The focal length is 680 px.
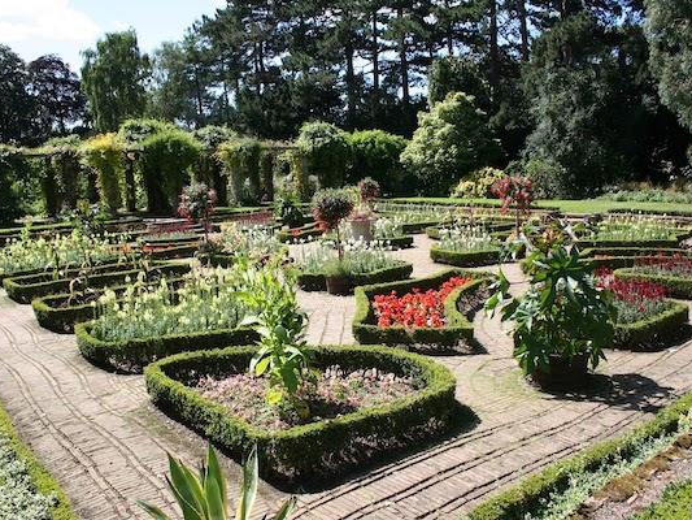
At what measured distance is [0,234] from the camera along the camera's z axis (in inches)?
878

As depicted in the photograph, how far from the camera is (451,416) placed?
6.23 metres

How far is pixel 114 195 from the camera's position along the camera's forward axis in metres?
28.2

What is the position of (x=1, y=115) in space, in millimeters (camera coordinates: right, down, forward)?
(-23240, -9777, 45662)

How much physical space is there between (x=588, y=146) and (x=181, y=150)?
56.1 feet

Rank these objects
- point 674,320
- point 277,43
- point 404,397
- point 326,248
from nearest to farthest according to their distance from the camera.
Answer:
point 404,397 < point 674,320 < point 326,248 < point 277,43

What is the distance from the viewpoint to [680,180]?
27551 mm

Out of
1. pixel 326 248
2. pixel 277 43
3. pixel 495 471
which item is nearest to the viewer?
pixel 495 471

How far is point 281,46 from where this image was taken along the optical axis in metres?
43.1

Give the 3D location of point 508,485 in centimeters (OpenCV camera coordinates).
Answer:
(117, 163, 493)

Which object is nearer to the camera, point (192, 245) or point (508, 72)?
point (192, 245)

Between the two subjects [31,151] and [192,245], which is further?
[31,151]

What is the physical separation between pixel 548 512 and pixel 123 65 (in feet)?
143

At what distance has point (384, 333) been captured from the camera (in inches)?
338

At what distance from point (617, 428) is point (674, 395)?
1.10 meters

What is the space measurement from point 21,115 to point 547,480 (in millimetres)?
49005

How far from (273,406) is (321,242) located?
31.6ft

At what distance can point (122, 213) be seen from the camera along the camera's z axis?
2915 centimetres

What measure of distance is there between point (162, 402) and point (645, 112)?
27937 millimetres

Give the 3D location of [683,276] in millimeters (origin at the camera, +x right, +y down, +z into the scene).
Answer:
(5477, 263, 11090)

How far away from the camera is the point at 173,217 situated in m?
27.6

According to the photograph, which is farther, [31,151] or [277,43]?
[277,43]

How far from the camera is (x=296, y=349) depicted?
5.69 m
